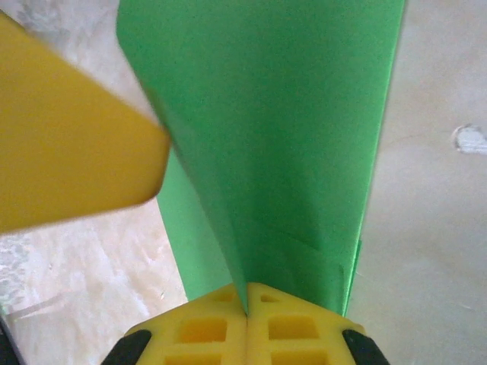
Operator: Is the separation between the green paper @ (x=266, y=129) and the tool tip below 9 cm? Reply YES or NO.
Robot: YES
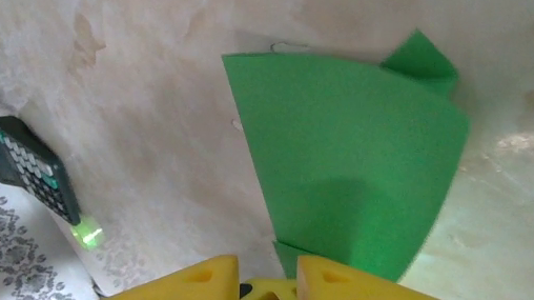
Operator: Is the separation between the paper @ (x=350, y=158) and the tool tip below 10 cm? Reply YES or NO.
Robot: YES
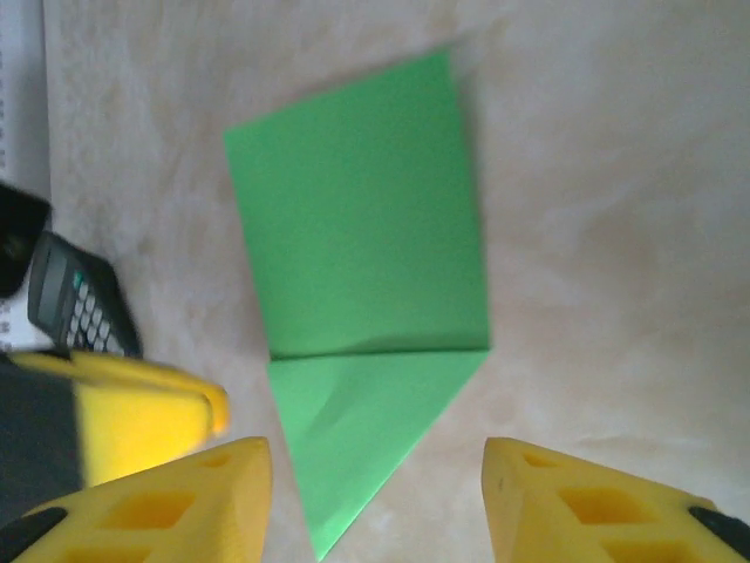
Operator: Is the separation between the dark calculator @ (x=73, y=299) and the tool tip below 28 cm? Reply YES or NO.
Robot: NO
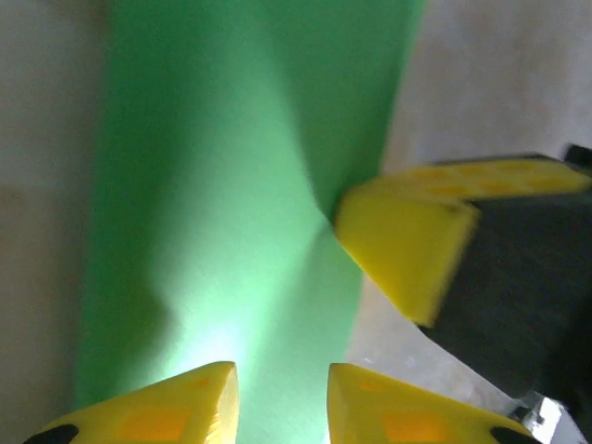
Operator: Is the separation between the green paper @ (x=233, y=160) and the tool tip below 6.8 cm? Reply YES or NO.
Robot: YES
